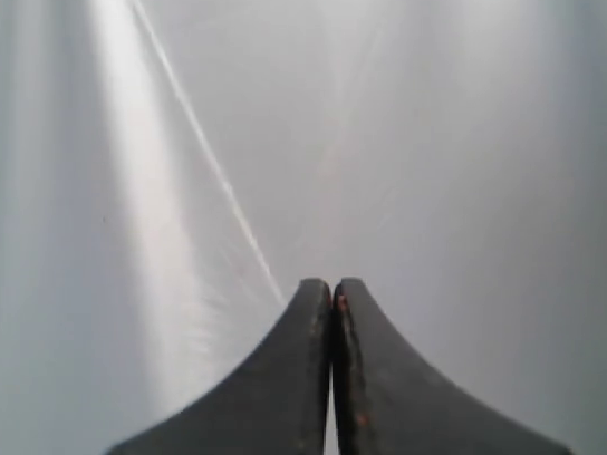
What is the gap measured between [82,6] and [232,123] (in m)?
0.190

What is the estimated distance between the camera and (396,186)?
0.627 m

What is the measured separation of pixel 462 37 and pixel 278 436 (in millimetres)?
601

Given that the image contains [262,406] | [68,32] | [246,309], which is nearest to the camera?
[262,406]

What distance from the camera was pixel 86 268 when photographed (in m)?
0.608

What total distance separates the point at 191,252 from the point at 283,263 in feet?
0.350

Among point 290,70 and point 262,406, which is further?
point 290,70

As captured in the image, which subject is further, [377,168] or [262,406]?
[377,168]

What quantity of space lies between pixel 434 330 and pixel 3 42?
0.572 metres

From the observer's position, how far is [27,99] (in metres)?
0.583

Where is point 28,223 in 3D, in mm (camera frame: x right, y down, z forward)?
(-295, -5, 607)

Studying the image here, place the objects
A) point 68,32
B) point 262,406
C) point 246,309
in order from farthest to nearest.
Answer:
point 246,309
point 68,32
point 262,406

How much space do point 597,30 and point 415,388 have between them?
2.071 feet

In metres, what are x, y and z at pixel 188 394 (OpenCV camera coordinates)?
(-0.127, 0.183, 0.629)

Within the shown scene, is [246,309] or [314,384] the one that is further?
[246,309]

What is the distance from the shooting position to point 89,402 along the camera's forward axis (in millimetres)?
642

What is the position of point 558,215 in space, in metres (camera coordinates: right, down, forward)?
(0.296, -0.014, 0.632)

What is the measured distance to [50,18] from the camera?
568 millimetres

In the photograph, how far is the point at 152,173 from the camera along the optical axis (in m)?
0.591

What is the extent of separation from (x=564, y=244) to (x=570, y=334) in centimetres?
11.2

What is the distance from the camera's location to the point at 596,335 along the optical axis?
66.3cm

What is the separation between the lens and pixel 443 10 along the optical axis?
22.90 inches

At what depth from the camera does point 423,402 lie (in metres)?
0.070
